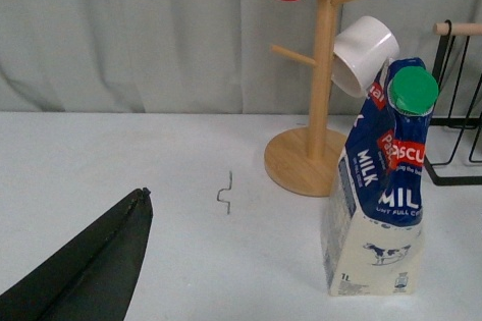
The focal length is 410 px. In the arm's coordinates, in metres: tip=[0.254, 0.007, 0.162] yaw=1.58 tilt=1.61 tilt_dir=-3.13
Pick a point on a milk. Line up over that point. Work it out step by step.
Milk: pixel (385, 182)
Going straight down, the gripper lands: below the image
Offset right in the image ≈ 0.072 m
Offset up in the image ≈ 0.143 m
Image right, in the arm's axes = (cos(yaw), sin(yaw)) = (cos(1.58), sin(1.58)) = (-0.009, 1.000)
Image up, in the arm's axes = (-sin(yaw), cos(yaw)) = (-1.000, -0.009)
Move = offset right · image right + offset up · image up = 0.072 · (-0.009, 1.000) + 0.143 · (-1.000, -0.009) = (-0.144, 0.071) m
New position = tip + move = (0.254, 0.007) + (-0.144, 0.071) = (0.110, 0.078) m
Distance to move = √((-0.144)² + 0.071²) = 0.161 m
Lined up to begin with (within 0.02 m)? 0.161 ≥ 0.02, so no
